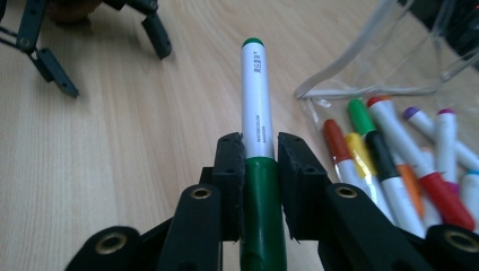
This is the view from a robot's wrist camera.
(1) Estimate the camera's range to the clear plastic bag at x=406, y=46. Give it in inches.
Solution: Roughly 14.9 in.
